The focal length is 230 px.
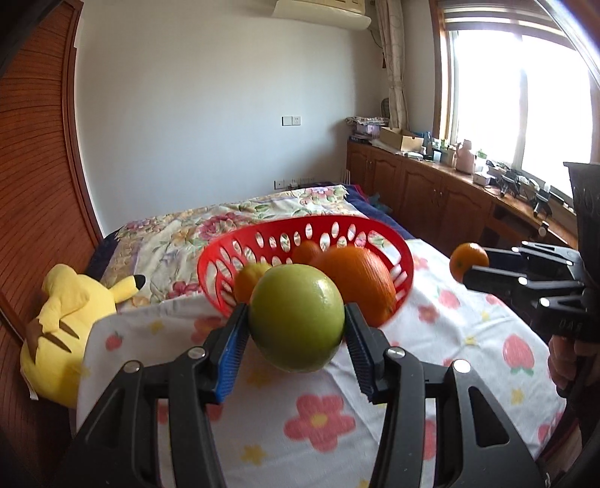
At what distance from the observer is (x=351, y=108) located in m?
1.900

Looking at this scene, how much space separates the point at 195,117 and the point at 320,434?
2.018 m

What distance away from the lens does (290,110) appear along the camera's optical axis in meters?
1.755

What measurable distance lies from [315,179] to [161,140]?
58.89 inches

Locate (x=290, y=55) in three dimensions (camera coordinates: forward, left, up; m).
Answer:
(1.453, 0.060, 1.652)

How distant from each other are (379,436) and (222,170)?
2.037 m

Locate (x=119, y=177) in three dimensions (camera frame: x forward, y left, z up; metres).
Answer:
(1.487, 1.547, 0.621)

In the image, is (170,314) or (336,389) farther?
(170,314)

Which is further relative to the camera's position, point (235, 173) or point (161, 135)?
point (235, 173)

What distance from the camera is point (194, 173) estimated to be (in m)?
1.769

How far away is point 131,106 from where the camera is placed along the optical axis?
1215mm

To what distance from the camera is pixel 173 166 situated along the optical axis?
1.657 m

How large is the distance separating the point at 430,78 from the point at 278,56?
129.3 cm

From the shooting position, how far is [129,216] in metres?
1.705

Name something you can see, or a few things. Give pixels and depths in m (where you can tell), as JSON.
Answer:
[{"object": "yellow plush toy", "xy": [67, 326]}, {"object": "wall air conditioner", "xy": [322, 14]}, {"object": "cluttered wooden cabinet", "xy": [431, 180], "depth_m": 1.308}, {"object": "bed", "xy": [224, 233]}, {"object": "curtained window", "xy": [525, 94]}]

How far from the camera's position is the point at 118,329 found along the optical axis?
255 mm

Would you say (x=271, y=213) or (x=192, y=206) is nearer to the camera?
(x=271, y=213)

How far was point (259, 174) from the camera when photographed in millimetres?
1996
